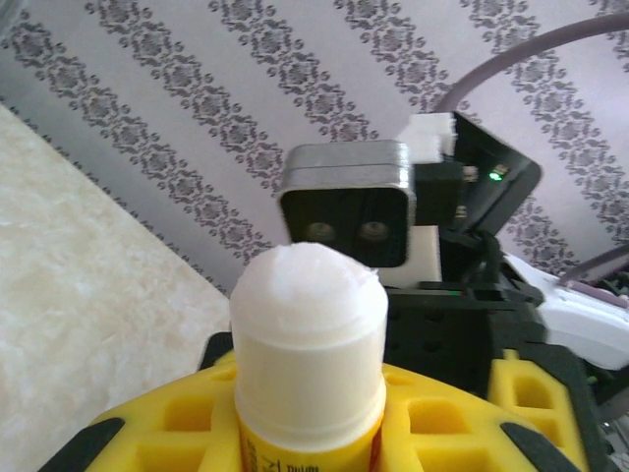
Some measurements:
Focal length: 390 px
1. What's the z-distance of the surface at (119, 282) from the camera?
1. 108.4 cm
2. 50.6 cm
2.
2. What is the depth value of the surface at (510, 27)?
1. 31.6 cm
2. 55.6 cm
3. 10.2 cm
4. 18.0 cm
2.
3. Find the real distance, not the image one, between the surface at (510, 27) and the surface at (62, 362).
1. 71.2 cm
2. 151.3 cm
1.
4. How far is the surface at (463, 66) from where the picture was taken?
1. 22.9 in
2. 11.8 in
1.
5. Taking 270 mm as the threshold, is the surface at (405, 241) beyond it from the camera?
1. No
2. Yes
1.
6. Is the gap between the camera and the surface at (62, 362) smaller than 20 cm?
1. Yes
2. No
2.
